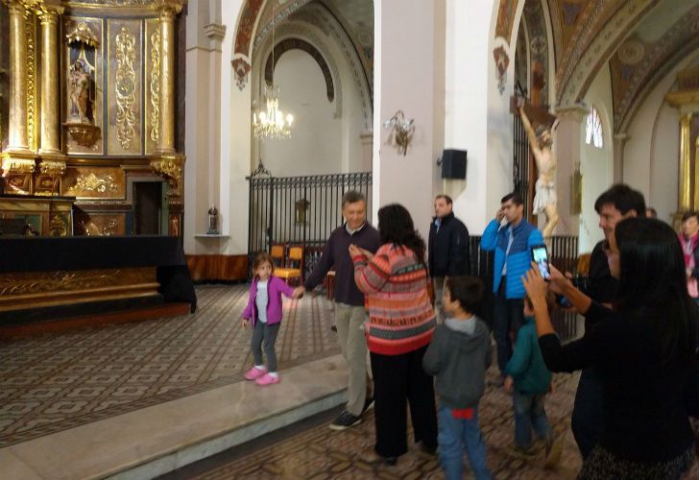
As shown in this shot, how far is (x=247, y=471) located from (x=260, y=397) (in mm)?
940

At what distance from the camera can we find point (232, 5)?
1084cm

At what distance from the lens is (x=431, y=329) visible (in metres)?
2.89

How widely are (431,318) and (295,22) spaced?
1251cm

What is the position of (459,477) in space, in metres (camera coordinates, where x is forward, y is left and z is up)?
(2.38, -0.50, -1.08)

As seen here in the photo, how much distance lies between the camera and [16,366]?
4535mm

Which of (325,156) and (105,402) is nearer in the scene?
(105,402)

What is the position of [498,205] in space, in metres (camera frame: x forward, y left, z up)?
(7.08, -2.02, 0.46)

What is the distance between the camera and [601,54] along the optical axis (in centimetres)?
1116

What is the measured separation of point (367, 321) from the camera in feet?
10.6

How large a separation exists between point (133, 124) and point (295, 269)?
482cm

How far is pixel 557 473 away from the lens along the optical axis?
281 centimetres

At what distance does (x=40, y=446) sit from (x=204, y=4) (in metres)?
10.2

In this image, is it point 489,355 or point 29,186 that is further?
point 29,186

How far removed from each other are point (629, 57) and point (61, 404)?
16059 mm

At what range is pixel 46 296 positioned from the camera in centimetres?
600

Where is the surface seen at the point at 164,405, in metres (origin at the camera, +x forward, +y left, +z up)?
(3.55, 1.26, -1.13)

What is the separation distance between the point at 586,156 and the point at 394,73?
413 inches

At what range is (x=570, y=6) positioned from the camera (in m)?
10.1

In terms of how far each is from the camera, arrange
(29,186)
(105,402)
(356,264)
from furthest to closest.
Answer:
(29,186)
(105,402)
(356,264)

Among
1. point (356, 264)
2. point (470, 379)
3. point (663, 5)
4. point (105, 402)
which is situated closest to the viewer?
point (470, 379)

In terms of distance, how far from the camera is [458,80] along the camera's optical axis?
6.91 meters

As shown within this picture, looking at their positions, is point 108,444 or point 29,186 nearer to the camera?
point 108,444
